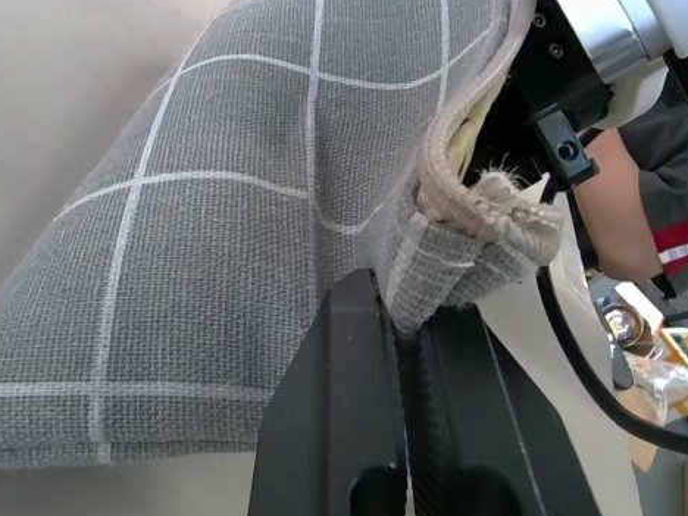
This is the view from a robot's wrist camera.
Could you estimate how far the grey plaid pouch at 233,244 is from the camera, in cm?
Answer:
10.8 cm
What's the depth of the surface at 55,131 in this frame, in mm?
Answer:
158 mm
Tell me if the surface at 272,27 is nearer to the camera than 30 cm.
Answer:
yep
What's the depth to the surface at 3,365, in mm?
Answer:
94 mm
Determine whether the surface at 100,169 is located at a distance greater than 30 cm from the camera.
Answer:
nope
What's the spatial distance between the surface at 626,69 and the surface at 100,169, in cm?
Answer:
11.2 cm
